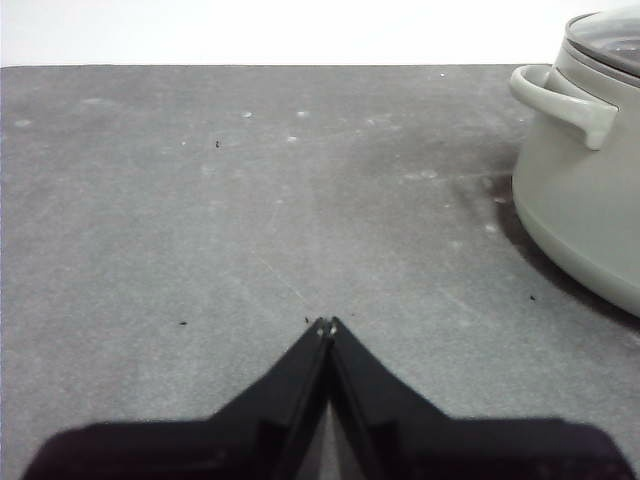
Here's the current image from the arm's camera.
Quick one: depth of the surface at x=262, y=167?
42.5 cm.

Which object, the surface at x=279, y=308 or the surface at x=411, y=182, has more distance to the camera?
The surface at x=411, y=182.

Find the real distance, not the image one, between the surface at x=452, y=70 and the surface at x=262, y=167.
41.7 cm.

Say how far the surface at x=466, y=399 is from the surface at x=279, y=308.
11.7 cm.

Measure how far the surface at x=20, y=426 and the surface at x=302, y=363 are from each other.
18.7 cm.

